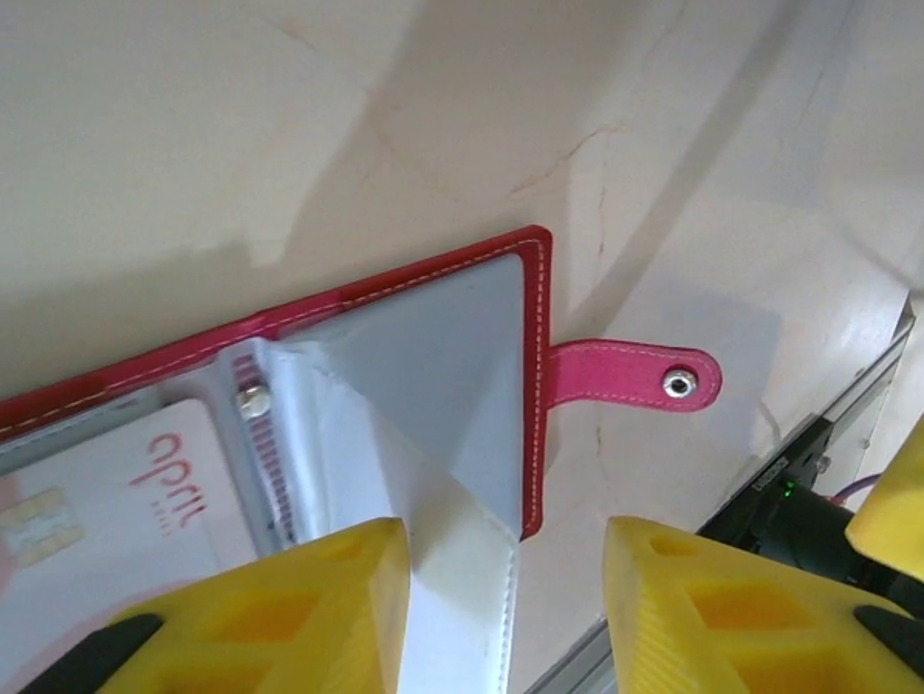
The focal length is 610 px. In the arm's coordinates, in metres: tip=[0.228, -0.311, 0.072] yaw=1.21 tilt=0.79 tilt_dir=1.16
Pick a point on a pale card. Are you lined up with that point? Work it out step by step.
Pale card: at (110, 493)
Spot straight below the gripper: (362, 437)
Offset right in the image: about -0.041 m
Offset up in the image: about 0.007 m (as if seen from straight overhead; perspective puts the point's pixel below the landing spot)
Image right, in the arm's axes = (cos(yaw), sin(yaw)) = (cos(1.21), sin(1.21)) = (0.353, 0.936)
Image up, in the arm's axes = (-sin(yaw), cos(yaw)) = (-0.936, 0.353)
Move = offset right * image right + offset up * image up = -0.041 * (0.353, 0.936) + 0.007 * (-0.936, 0.353) = (-0.021, -0.036) m
Goal = tip + move = (0.228, -0.311) + (-0.021, -0.036) = (0.207, -0.347) m
Distance to move = sqrt((-0.021)^2 + (-0.036)^2) = 0.042 m
Lined up (within 0.02 m)? 0.042 >= 0.02, so no
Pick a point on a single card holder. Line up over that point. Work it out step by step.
Single card holder: at (534, 322)
Spot straight below the gripper: (362, 437)
Offset right in the image: about 0.058 m
Offset up in the image: about 0.000 m
Image right, in the arm's axes = (cos(yaw), sin(yaw)) = (cos(1.21), sin(1.21)) = (0.353, 0.936)
Image up, in the arm's axes = (-sin(yaw), cos(yaw)) = (-0.936, 0.353)
Move = offset right * image right + offset up * image up = 0.058 * (0.353, 0.936) + 0.000 * (-0.936, 0.353) = (0.020, 0.054) m
Goal = tip + move = (0.228, -0.311) + (0.020, 0.054) = (0.248, -0.257) m
Distance to move = sqrt(0.020^2 + 0.054^2) = 0.058 m
Lined up before the move (within 0.02 m)? 0.058 >= 0.02, so no
